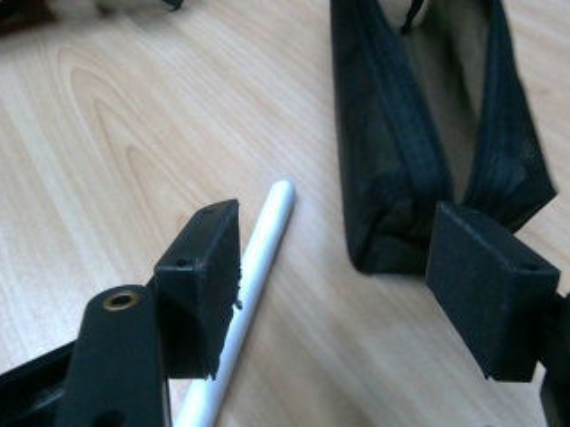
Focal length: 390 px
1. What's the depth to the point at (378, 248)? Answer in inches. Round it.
6 in
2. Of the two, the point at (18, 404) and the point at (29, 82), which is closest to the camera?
the point at (18, 404)
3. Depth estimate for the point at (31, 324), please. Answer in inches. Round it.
6 in
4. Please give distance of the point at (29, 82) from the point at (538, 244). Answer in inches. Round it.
12 in
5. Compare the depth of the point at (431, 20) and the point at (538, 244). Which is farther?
the point at (431, 20)
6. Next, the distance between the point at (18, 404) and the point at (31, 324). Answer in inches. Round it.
5 in
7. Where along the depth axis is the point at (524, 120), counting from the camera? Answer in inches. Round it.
5 in
